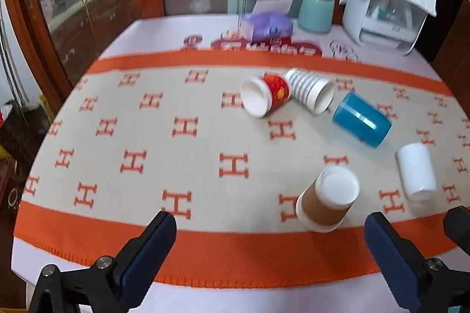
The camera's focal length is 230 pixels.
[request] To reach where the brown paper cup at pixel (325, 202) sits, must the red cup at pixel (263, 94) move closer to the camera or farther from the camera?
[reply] Closer.
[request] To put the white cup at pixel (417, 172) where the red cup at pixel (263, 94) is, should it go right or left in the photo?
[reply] Left.
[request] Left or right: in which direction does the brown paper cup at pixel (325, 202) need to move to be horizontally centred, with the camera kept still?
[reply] Left.
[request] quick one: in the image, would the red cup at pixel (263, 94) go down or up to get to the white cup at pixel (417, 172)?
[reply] Down.
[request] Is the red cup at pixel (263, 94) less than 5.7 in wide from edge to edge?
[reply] Yep.
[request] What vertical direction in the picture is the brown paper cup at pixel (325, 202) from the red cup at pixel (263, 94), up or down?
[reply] Down.
